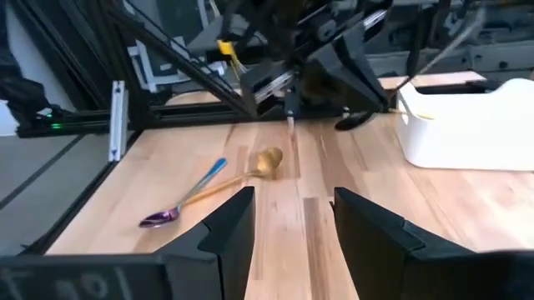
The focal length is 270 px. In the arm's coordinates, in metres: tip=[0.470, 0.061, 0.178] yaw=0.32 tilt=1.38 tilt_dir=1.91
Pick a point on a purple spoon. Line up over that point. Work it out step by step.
Purple spoon: at (158, 218)
Spot straight below the gripper: below the image
Gap right in the image ≈ -0.171 m
Gap up in the image ≈ 0.163 m
Image right, in the arm's axes = (cos(yaw), sin(yaw)) = (cos(0.32), sin(0.32)) = (0.949, 0.315)
Image up, in the arm's axes = (-sin(yaw), cos(yaw)) = (-0.315, 0.949)
Move = gap right × image right + gap up × image up = -0.171 × (0.949, 0.315) + 0.163 × (-0.315, 0.949) = (-0.214, 0.101) m
Target = tip + move = (0.470, 0.061) + (-0.214, 0.101) = (0.256, 0.162) m
Distance to move = √((-0.214)² + 0.101²) = 0.237 m
Lined up to begin with (within 0.02 m)? 0.237 ≥ 0.02, so no
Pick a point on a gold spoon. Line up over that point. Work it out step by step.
Gold spoon: at (266, 163)
Spot straight below the gripper: below the image
Gap right in the image ≈ -0.035 m
Gap up in the image ≈ 0.259 m
Image right, in the arm's axes = (cos(yaw), sin(yaw)) = (cos(0.32), sin(0.32)) = (0.949, 0.315)
Image up, in the arm's axes = (-sin(yaw), cos(yaw)) = (-0.315, 0.949)
Move = gap right × image right + gap up × image up = -0.035 × (0.949, 0.315) + 0.259 × (-0.315, 0.949) = (-0.115, 0.235) m
Target = tip + move = (0.470, 0.061) + (-0.115, 0.235) = (0.355, 0.296) m
Distance to move = √((-0.115)² + 0.235²) = 0.262 m
Lined up to begin with (within 0.02 m)? 0.262 ≥ 0.02, so no
